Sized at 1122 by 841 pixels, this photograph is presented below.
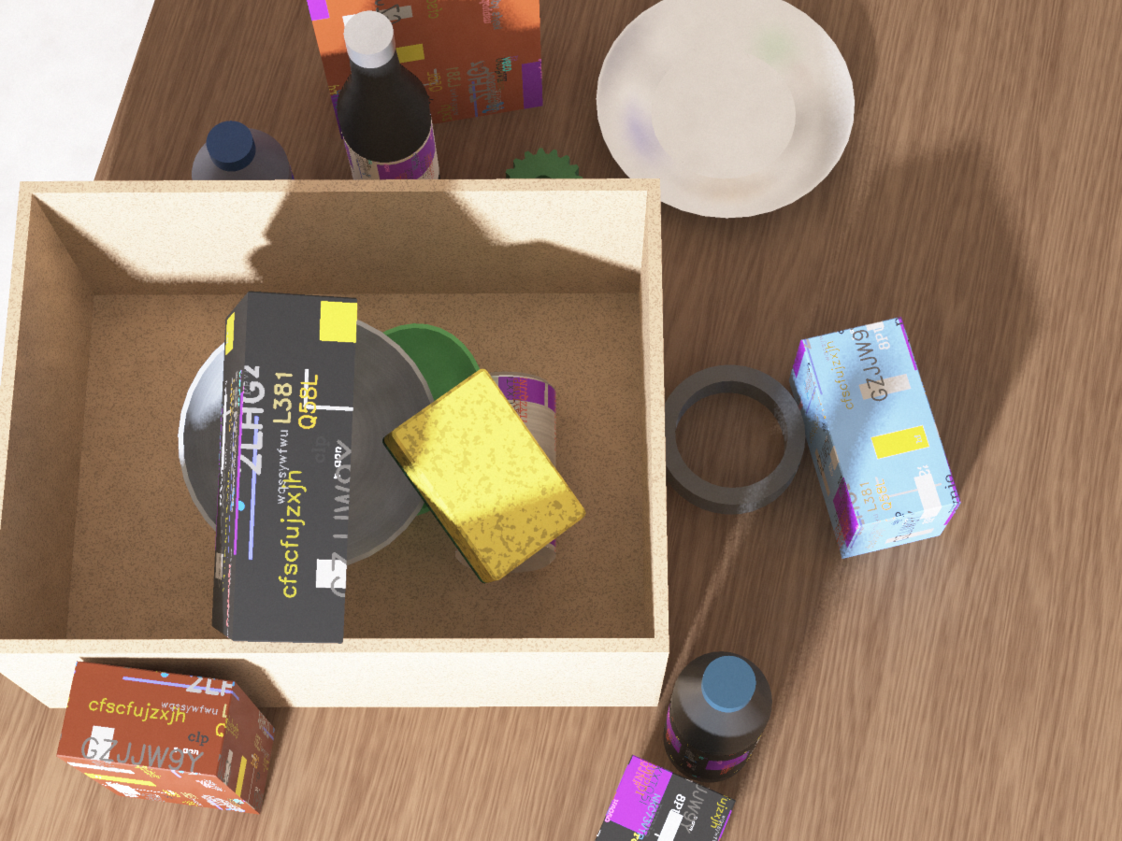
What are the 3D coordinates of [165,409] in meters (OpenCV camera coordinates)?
(-0.273, -0.007, 1.357)

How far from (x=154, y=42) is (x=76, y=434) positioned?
313 millimetres

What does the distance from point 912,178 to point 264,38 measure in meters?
0.485

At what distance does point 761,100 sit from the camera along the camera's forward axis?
4.689ft

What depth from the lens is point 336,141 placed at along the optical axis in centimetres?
142.6

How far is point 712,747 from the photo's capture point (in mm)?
1152

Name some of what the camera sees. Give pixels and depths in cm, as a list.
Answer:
- box (166, 737): 112.4 cm

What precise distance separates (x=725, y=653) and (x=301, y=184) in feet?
1.281

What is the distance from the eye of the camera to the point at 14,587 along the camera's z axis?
118.6 centimetres

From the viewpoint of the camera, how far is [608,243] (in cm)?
130.1

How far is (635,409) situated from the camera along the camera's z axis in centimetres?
135.5

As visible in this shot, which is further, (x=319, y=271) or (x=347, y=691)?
(x=319, y=271)

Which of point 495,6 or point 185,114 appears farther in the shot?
point 185,114

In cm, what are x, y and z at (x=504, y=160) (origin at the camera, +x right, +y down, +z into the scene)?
(-4.1, -18.8, 142.0)

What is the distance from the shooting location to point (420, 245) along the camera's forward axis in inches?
51.33

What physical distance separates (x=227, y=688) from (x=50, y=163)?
4.429ft

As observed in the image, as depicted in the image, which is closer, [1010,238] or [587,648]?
[587,648]

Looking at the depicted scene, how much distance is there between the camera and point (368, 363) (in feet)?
4.200
